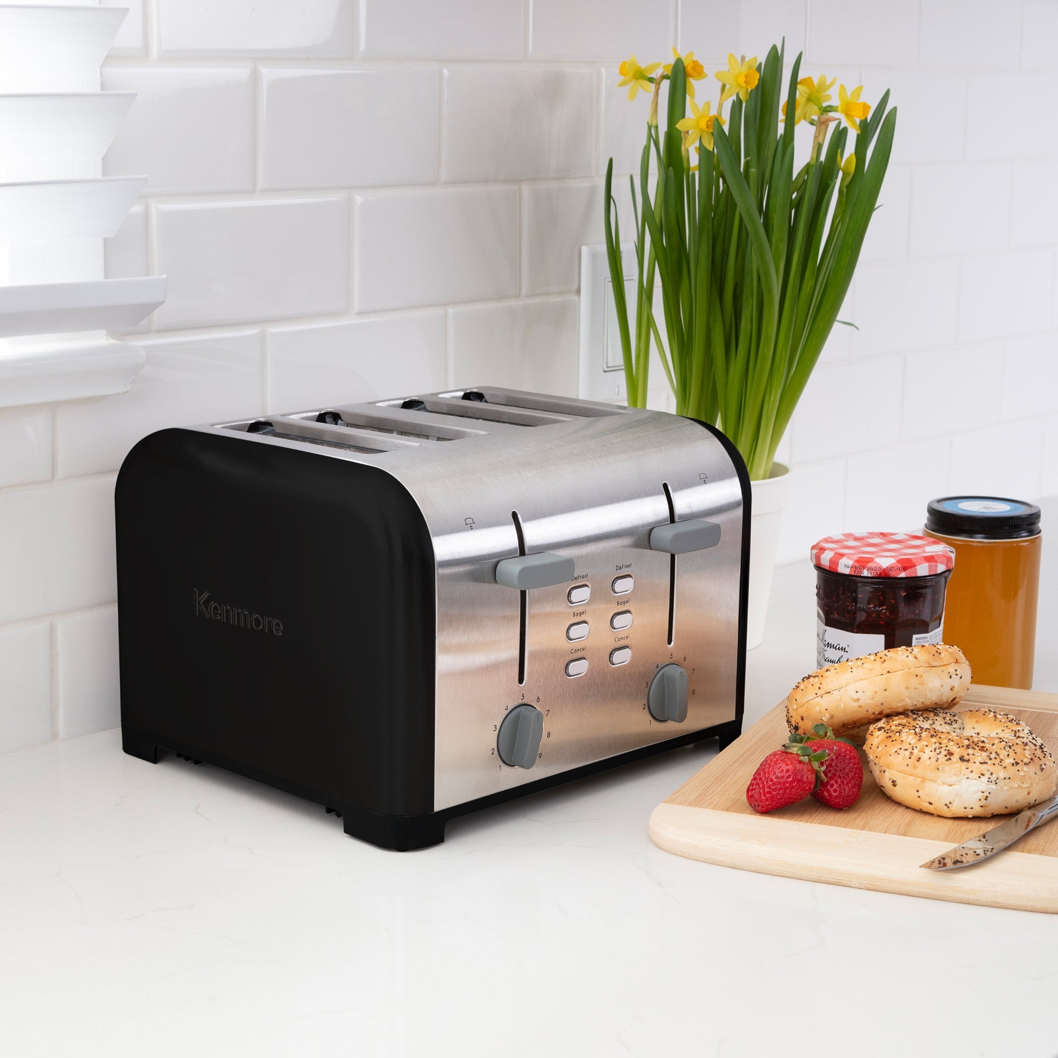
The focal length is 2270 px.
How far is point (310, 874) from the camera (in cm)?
110.2
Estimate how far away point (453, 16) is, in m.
1.396
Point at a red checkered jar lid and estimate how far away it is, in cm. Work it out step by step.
Position in the image: (882, 554)
Opposite edges: (811, 552), (954, 556)
Size in the image = sqrt((954 - 811)^2 + (556 - 552)^2) = 143 px
Physical size: about 7.7 cm
Depth = focal length * physical size / size in the image = 2270 * 7.7 / 143 = 122.2 cm
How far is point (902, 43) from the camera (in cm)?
176.6
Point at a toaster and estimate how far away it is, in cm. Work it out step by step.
Position in the image: (432, 598)
Opposite edges: (120, 619), (745, 582)
Size in the image = sqrt((745 - 120)^2 + (619 - 582)^2) = 626 px
Physical size: about 31.7 cm
Depth = focal length * physical size / size in the image = 2270 * 31.7 / 626 = 115.0 cm
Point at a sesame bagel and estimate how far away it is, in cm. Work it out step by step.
Position in the image: (877, 687)
Opposite edges: (786, 711), (968, 664)
Size in the image = sqrt((968 - 786)^2 + (711 - 664)^2) = 188 px
Physical size: about 9.7 cm
Depth = focal length * physical size / size in the image = 2270 * 9.7 / 188 = 117.1 cm
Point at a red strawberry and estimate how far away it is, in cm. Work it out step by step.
Position in the image: (835, 768)
Opposite edges: (819, 723), (848, 806)
Size in the image = sqrt((848 - 819)^2 + (806 - 723)^2) = 88 px
Physical size: about 4.3 cm
Depth = focal length * physical size / size in the image = 2270 * 4.3 / 88 = 110.9 cm
